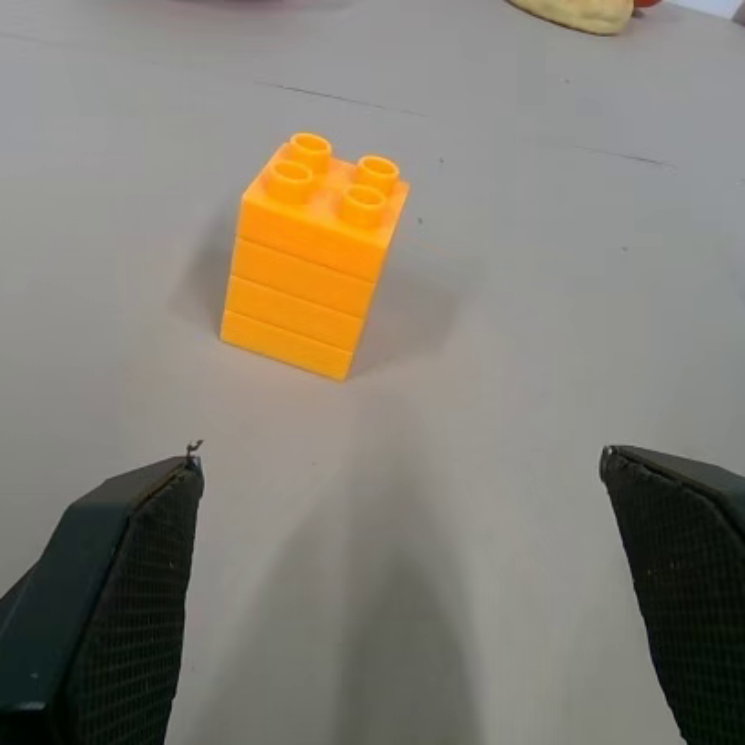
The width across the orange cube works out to 33 mm.
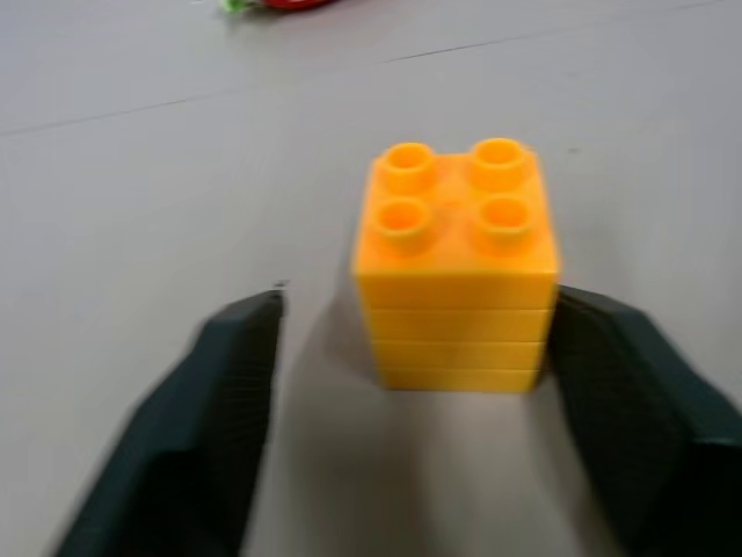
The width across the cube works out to 32 mm.
